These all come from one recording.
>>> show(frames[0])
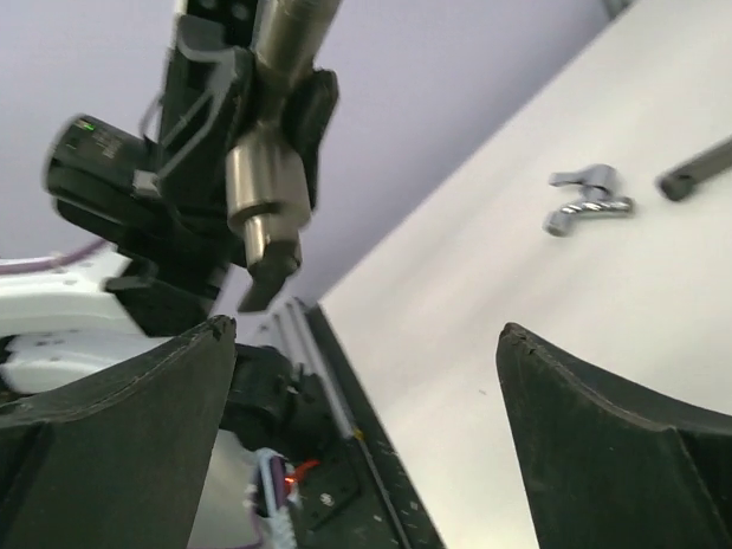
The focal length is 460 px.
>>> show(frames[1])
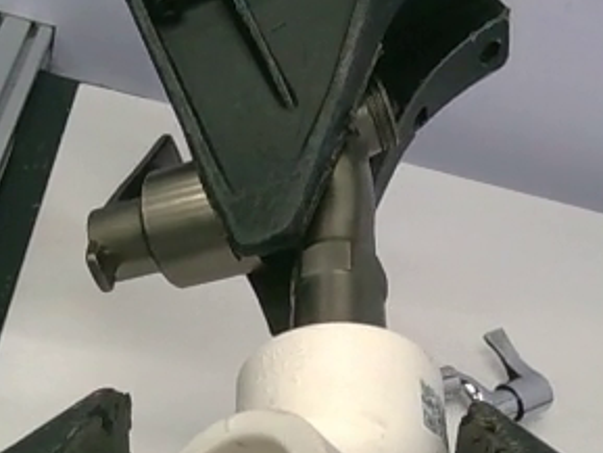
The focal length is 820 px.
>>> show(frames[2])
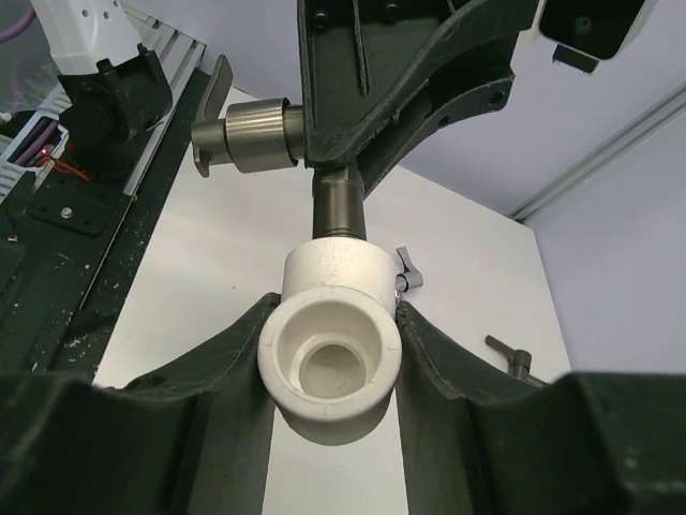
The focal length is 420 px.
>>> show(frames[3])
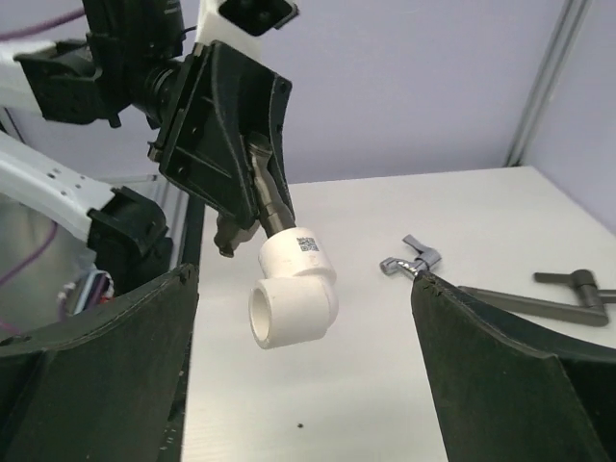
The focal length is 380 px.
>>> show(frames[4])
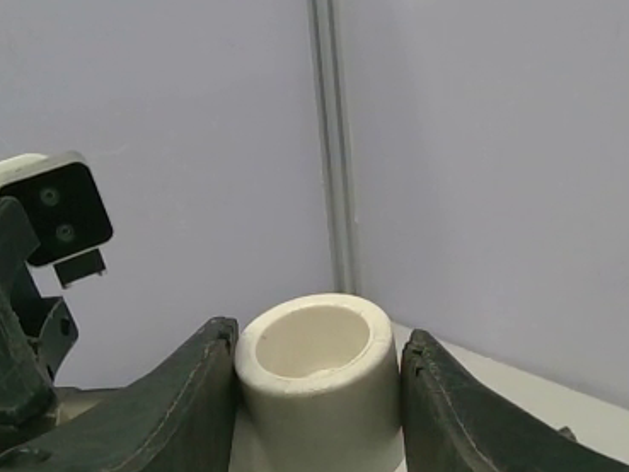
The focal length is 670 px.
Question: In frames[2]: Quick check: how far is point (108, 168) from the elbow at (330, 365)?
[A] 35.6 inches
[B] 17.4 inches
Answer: [B] 17.4 inches

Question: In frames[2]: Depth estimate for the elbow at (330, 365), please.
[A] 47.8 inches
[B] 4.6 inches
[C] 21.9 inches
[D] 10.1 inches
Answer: [B] 4.6 inches

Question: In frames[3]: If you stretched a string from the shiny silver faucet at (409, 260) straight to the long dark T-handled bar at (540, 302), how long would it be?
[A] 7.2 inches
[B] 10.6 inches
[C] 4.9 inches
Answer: [A] 7.2 inches

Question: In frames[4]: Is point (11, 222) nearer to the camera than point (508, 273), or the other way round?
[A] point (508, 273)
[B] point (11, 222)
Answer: [B] point (11, 222)

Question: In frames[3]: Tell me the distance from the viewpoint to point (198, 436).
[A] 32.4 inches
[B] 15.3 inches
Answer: [B] 15.3 inches

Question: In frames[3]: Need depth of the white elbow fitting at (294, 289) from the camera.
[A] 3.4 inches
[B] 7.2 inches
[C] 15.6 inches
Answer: [B] 7.2 inches

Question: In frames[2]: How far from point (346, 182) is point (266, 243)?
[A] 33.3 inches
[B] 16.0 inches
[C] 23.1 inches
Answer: [B] 16.0 inches

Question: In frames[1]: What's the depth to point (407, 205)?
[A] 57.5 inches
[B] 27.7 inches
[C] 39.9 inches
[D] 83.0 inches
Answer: [B] 27.7 inches

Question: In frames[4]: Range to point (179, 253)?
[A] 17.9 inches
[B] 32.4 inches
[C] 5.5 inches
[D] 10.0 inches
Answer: [B] 32.4 inches

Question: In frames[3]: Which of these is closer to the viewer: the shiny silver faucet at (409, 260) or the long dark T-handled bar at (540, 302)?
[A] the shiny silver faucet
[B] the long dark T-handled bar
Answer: [B] the long dark T-handled bar

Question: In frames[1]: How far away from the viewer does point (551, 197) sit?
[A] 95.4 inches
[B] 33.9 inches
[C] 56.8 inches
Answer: [B] 33.9 inches

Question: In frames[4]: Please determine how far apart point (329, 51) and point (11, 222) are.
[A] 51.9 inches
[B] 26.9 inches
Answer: [B] 26.9 inches

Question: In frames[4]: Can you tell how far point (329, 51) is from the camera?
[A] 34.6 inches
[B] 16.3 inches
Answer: [A] 34.6 inches

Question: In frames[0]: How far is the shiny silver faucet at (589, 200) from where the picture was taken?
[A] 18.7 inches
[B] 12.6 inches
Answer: [A] 18.7 inches

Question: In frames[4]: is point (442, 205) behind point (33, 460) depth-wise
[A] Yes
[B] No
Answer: [A] Yes

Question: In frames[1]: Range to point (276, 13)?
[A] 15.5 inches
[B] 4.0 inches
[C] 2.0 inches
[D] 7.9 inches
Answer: [D] 7.9 inches

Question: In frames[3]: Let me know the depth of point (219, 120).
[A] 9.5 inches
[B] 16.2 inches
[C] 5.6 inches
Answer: [A] 9.5 inches

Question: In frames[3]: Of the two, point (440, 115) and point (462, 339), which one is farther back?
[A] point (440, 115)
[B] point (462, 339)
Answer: [A] point (440, 115)

